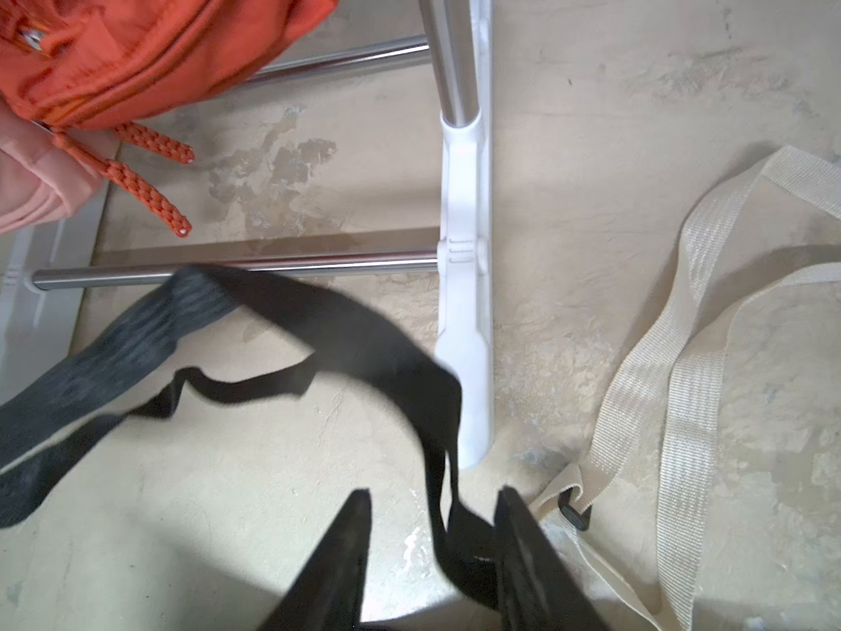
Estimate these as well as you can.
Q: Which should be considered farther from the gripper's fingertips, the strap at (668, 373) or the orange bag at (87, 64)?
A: orange bag
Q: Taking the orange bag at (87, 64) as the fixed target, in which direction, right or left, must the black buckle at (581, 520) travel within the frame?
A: left
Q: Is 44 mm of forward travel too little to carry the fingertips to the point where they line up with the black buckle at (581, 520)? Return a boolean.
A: true
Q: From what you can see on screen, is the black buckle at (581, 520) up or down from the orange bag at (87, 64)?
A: down
